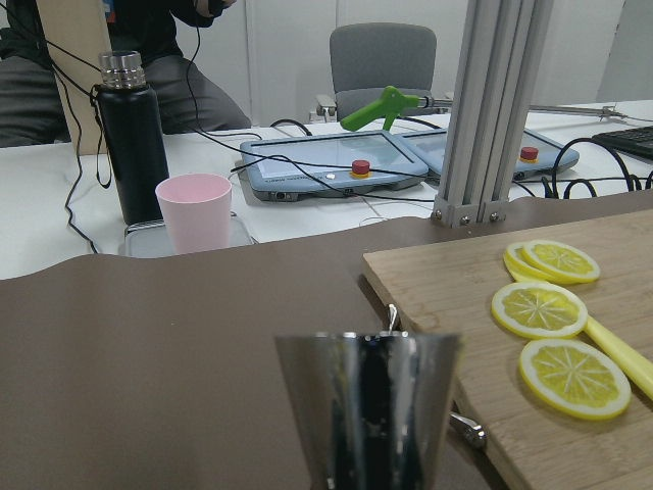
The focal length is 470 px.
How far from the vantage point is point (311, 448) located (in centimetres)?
12.3

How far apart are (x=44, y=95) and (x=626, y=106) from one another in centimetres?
149.3

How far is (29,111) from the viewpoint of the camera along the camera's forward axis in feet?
3.40

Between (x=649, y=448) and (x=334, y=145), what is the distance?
2.406 ft

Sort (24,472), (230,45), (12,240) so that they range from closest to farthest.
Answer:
(24,472), (12,240), (230,45)

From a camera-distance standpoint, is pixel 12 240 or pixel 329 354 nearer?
pixel 329 354

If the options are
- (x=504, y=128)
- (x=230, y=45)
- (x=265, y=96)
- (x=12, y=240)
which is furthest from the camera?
(x=265, y=96)

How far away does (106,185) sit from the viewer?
791 mm

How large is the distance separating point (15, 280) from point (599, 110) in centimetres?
129.6

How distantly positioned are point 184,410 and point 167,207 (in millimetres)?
252

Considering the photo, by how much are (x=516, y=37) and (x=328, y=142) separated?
0.55 m

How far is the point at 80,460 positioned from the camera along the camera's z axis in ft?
0.79

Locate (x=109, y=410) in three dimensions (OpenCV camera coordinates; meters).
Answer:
(-0.123, 0.092, 0.268)

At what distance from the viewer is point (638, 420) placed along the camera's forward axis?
0.25m

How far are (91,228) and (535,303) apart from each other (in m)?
0.59

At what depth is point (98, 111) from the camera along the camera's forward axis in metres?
0.62

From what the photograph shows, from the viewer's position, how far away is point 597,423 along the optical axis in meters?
0.25

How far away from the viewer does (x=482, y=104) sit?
408 millimetres

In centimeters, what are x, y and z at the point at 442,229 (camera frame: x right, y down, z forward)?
(11.0, -1.8, 45.1)

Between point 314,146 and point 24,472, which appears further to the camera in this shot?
point 314,146

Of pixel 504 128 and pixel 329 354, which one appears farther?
pixel 504 128

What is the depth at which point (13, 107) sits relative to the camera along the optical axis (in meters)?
1.01

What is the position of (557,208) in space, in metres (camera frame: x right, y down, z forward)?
(0.242, -0.041, 0.498)
